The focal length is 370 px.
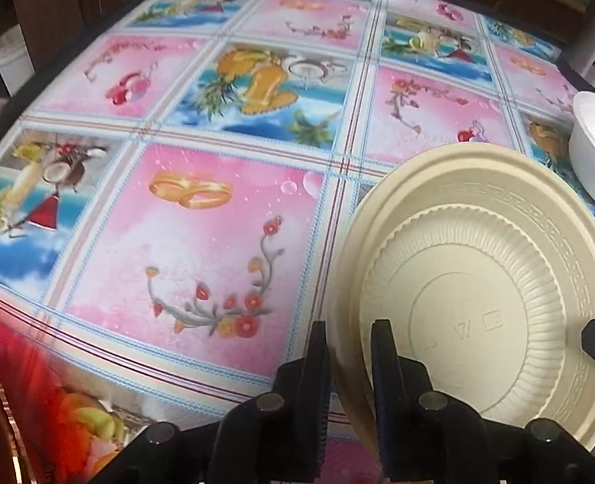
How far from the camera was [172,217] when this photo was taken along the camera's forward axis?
0.204m

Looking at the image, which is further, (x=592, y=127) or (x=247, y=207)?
(x=592, y=127)

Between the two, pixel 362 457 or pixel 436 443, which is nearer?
pixel 436 443

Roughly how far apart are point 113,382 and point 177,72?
0.245 meters

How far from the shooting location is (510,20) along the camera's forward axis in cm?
42.7

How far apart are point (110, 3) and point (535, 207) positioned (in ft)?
4.892

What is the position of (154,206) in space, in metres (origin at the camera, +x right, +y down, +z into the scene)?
(-0.086, -0.021, 0.207)

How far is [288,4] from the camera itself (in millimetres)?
367

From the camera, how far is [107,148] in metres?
0.230

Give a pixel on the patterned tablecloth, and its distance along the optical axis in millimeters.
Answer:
[212, 237], 198 millimeters

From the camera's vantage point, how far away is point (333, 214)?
209mm

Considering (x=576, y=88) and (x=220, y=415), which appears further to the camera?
(x=576, y=88)

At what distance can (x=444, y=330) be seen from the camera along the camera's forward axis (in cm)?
15.2

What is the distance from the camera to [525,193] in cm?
14.4

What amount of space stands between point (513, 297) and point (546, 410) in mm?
60

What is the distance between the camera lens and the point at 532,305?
15.2cm

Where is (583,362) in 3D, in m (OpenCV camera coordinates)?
(0.130, 0.058, 0.124)

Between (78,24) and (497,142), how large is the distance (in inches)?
58.18
